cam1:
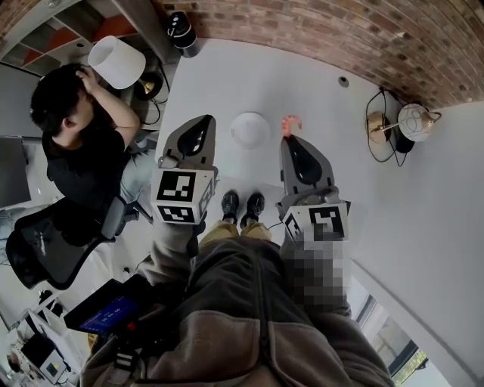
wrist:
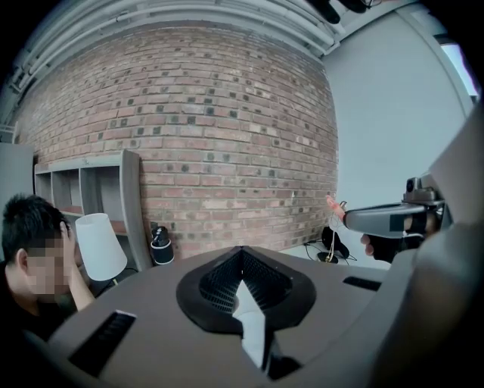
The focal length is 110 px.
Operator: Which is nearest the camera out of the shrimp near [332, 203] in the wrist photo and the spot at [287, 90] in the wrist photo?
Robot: the shrimp near [332, 203] in the wrist photo
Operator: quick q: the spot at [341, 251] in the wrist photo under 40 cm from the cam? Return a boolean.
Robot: false
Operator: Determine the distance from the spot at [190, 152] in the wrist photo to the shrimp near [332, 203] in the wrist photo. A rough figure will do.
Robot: about 54 cm
